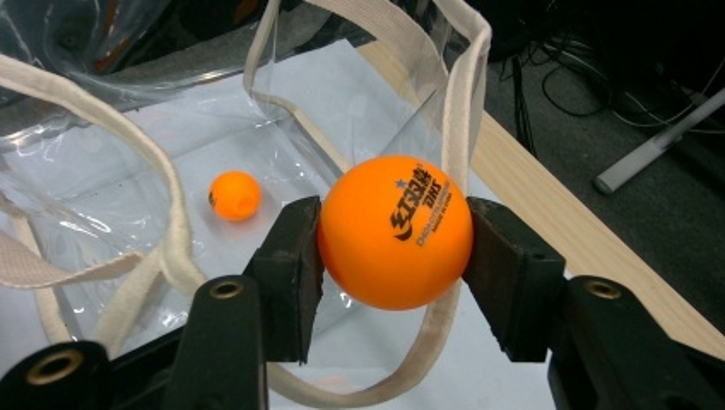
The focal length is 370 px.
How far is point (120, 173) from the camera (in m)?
0.32
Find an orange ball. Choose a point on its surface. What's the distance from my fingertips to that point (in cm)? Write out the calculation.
Where the fingertips would meet: pixel (391, 226), depth ~ 11.2 cm
Orange ball: pixel (395, 222), depth ~ 8.0 cm
Ahead = object depth - fingertip depth = 8.0 - 11.2 = -3.2 cm
Right of the fingertips ~ -0.2 cm
Down from the fingertips ~ -0.3 cm
Distance = sqrt(ahead**2 + right**2 + down**2) = sqrt((-3.2)**2 + (-0.2)**2 + (-0.3)**2) = 3.2 cm
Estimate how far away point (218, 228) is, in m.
0.30
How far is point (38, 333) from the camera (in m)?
0.25
